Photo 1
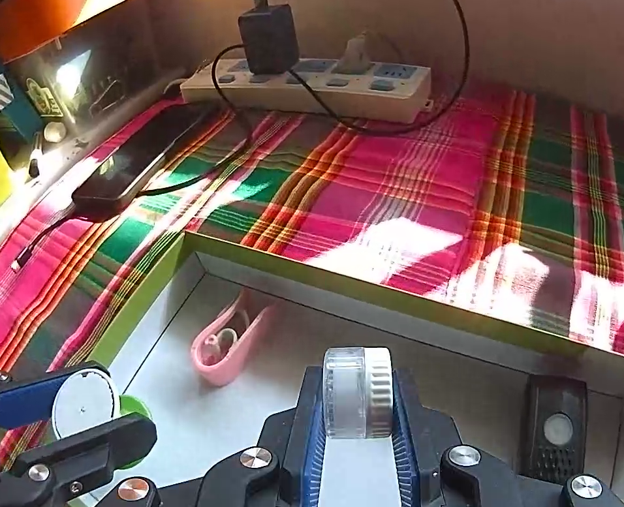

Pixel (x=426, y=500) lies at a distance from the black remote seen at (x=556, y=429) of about 91 mm.
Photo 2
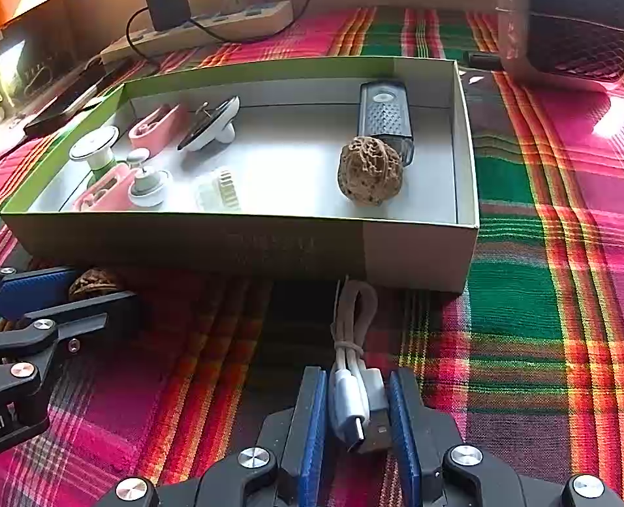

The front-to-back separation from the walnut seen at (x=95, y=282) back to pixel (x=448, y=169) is 46 mm.
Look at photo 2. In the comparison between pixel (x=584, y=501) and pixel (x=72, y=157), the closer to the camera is pixel (x=584, y=501).
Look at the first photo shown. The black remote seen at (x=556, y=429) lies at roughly 121 mm from the camera.
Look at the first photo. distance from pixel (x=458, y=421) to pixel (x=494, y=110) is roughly 284 mm
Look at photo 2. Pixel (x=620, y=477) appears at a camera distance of 86 mm.
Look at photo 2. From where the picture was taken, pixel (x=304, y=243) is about 143 mm away.
